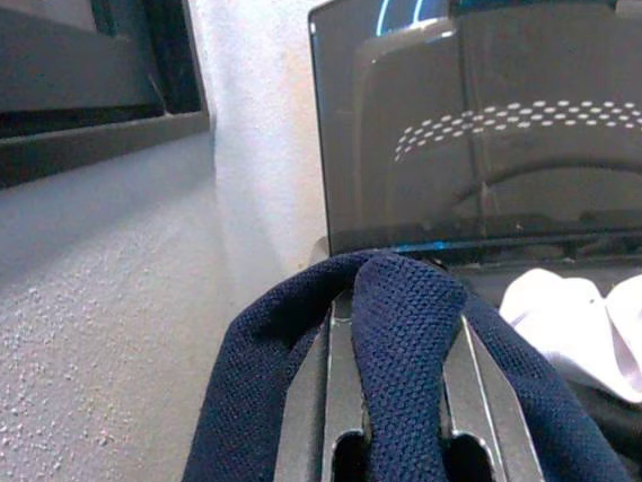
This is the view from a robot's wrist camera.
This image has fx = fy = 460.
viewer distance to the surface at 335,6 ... 45.1 cm
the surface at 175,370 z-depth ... 49.1 cm
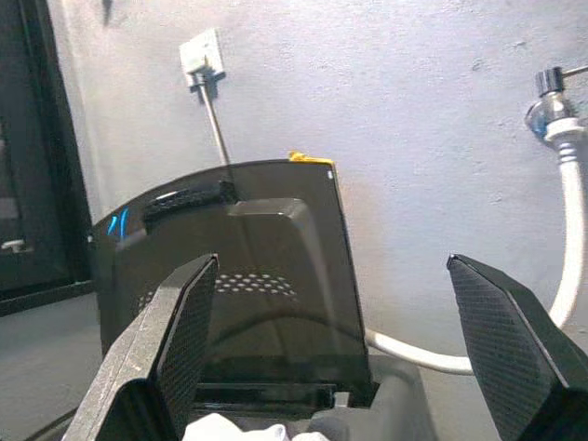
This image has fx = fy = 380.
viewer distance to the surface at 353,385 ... 40.9 cm
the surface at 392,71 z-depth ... 55.9 cm
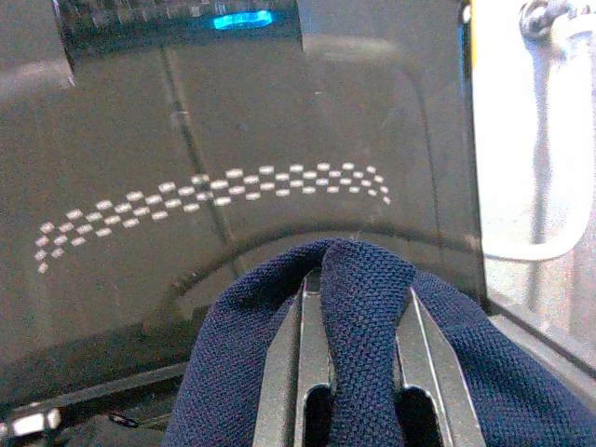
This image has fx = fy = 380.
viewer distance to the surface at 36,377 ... 27.7 cm
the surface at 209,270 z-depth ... 29.5 cm
